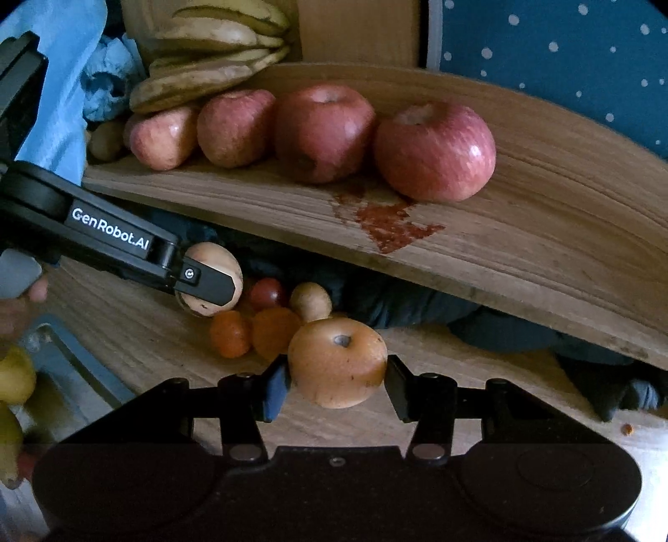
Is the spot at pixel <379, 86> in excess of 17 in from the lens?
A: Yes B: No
B
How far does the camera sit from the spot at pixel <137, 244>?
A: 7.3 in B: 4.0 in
B
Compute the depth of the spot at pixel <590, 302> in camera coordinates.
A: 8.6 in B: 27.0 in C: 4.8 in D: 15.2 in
C
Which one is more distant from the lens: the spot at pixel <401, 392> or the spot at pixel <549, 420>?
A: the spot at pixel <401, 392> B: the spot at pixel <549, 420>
A
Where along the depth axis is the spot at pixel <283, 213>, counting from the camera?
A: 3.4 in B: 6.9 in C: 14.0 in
B
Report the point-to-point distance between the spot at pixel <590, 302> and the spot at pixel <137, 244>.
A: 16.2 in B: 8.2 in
B
